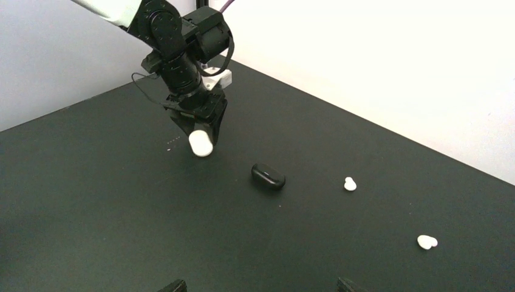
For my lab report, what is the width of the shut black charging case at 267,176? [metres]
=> About 0.035 m.
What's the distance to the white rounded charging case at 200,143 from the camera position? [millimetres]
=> About 495 mm.
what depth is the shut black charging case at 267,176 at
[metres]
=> About 0.464 m.
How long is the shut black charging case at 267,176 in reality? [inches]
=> About 2.5 in.
